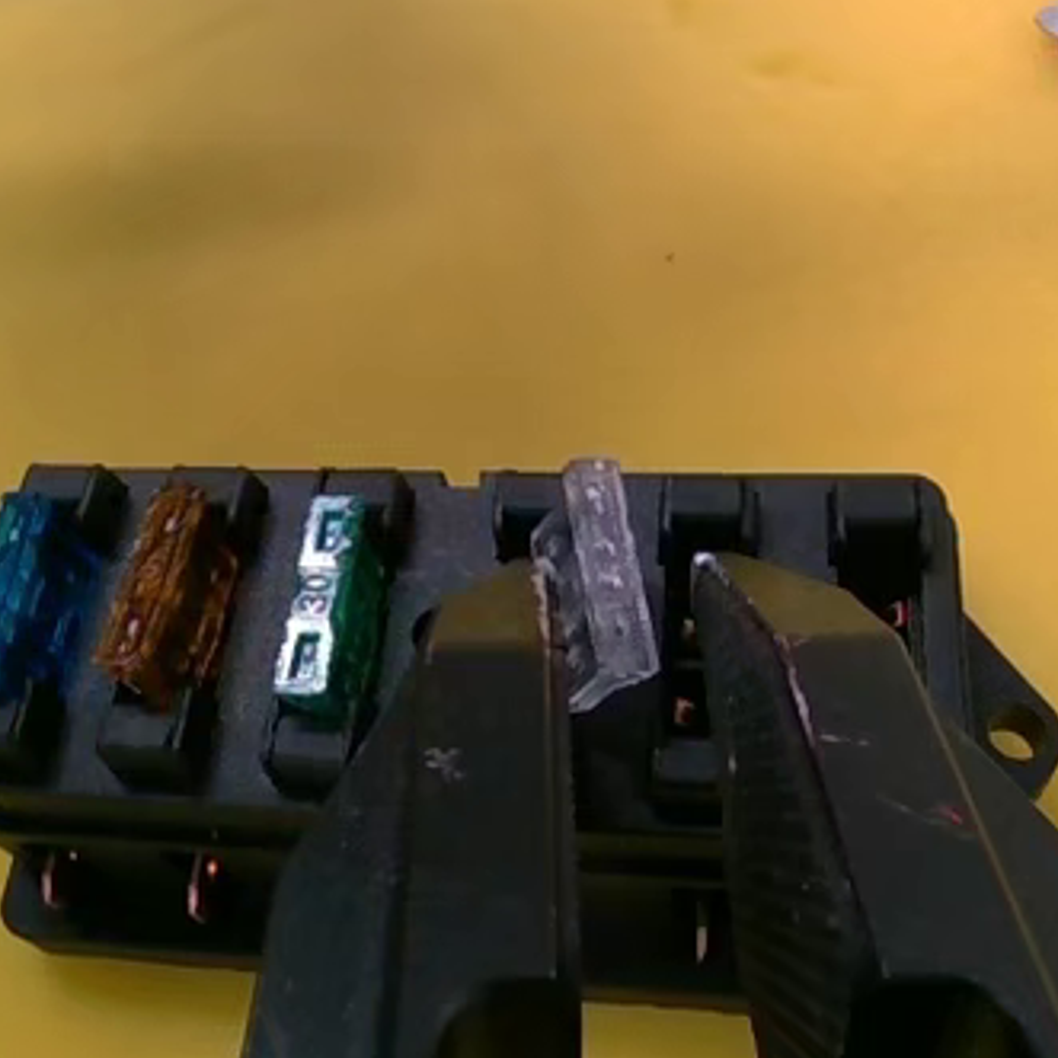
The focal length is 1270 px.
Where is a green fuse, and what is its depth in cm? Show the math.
Position in the image: (337, 605)
Edges: (314, 718), (359, 499)
Apparent span = √((359 - 314)² + (718 - 499)²) = 224 px
Physical span ≈ 2.1 cm
Depth = focal length · physical span / apparent span = 1270 · 2.1 / 224 = 11.9 cm
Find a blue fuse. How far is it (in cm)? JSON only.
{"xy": [17, 621], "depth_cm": 11.7}
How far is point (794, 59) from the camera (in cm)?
18.4
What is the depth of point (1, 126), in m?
0.199
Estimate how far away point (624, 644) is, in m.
0.107
